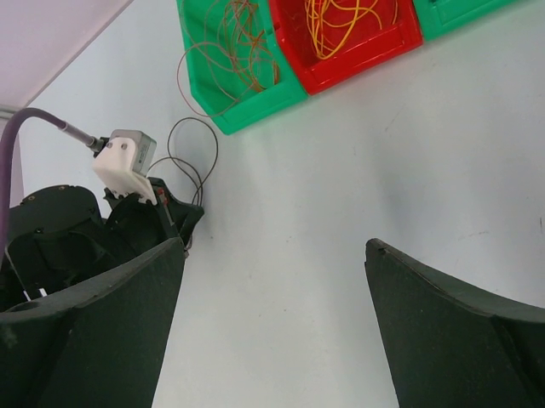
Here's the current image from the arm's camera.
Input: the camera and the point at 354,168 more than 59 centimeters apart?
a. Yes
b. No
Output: b
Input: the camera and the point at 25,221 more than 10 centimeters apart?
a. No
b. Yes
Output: b
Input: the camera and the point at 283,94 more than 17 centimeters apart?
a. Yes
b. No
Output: a
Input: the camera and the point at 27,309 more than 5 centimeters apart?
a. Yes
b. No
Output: a
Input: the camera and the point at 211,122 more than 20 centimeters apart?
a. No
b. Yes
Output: b
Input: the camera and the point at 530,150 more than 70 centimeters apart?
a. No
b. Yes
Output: a
